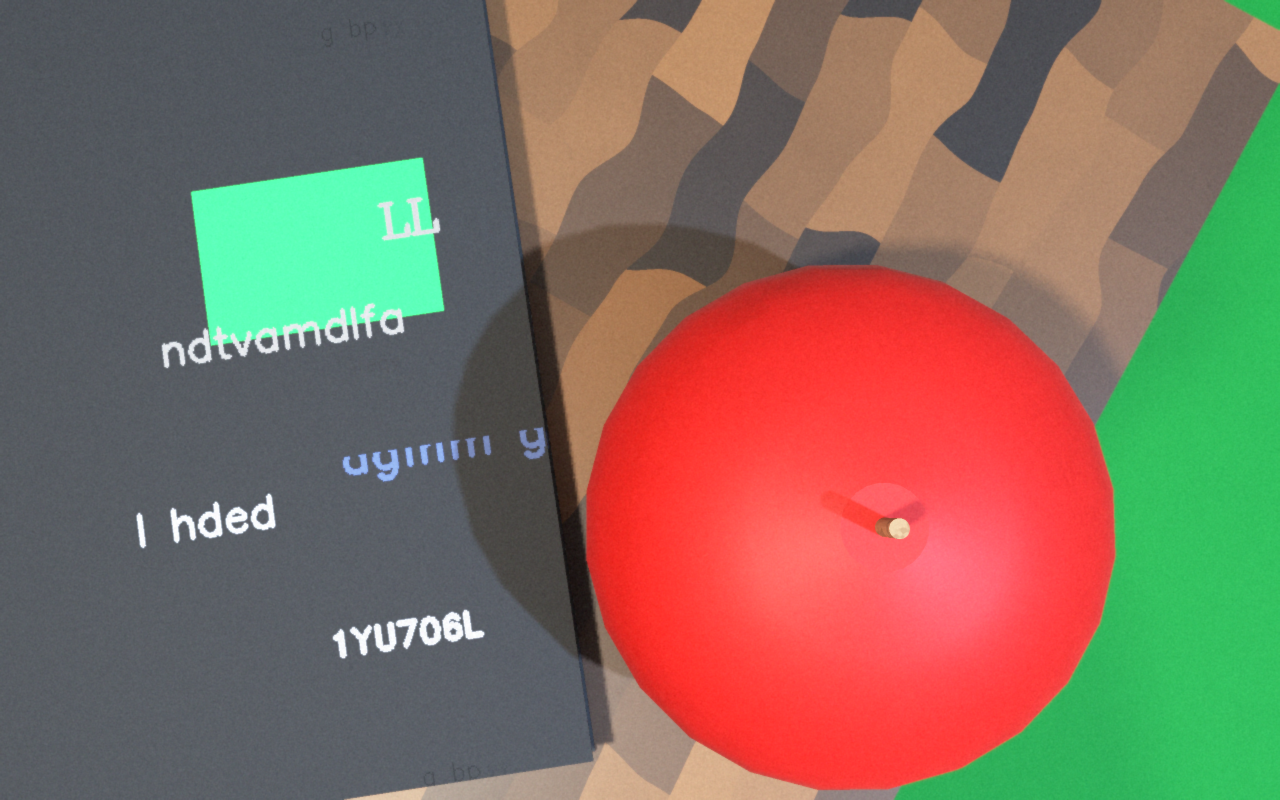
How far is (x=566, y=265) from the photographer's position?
25.6cm

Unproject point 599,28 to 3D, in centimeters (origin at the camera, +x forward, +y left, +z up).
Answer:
(25.9, 0.7, 6.9)

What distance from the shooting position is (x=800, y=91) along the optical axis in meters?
0.258

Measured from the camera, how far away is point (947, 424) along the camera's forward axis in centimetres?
18.3

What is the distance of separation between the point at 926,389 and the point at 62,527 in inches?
5.91

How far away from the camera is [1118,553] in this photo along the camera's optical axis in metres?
1.137

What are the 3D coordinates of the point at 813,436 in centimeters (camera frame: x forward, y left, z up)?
(18.2, -2.3, -0.5)

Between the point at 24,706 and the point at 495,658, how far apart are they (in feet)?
0.264

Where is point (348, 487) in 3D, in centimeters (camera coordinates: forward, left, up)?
(24.2, 5.0, -1.5)

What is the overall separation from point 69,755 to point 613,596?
4.17 inches

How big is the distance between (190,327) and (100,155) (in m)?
0.035

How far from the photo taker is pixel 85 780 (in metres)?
0.238

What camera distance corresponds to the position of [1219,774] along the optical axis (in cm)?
112.4

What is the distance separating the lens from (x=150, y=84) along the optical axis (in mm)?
247

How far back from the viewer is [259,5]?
248 millimetres

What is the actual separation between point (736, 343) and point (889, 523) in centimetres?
3.7

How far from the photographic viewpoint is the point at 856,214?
25.7cm

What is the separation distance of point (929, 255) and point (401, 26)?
0.339 feet
